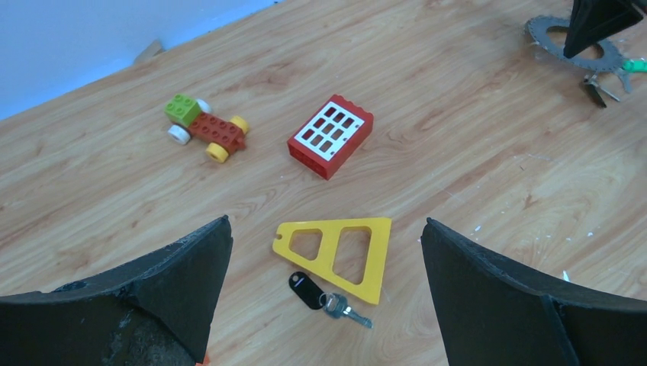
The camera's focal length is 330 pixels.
<question>is the yellow block at 367,290 to the right of the robot's gripper?</question>
<answer>yes</answer>
<question>Quick one: is the gripper right or left of the key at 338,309 in the frame?</question>
<answer>left</answer>
